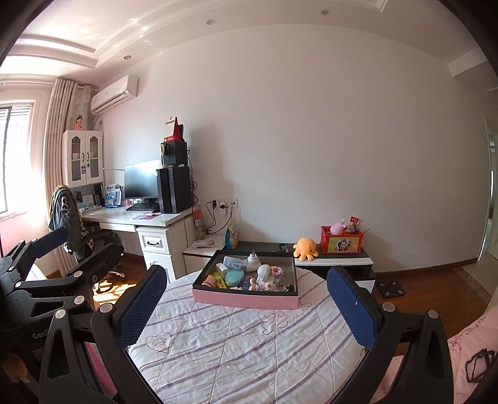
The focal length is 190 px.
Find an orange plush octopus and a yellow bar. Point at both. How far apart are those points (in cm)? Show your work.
Orange plush octopus: at (306, 247), depth ~ 133.2 cm
Yellow bar: at (220, 281), depth ~ 55.9 cm
Offset across the image ~ 51.8 cm
Depth offset = 133.2 - 55.9 = 77.3 cm
Straight-line distance = sqrt(offset across the image**2 + depth offset**2) = sqrt(51.8**2 + 77.3**2) = 93.1 cm
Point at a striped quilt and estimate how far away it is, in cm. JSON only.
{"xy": [243, 342], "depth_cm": 34.6}
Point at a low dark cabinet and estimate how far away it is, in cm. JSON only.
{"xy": [336, 259], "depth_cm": 127.9}
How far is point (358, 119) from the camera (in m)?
1.295
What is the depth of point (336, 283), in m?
0.100
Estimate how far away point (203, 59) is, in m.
1.445
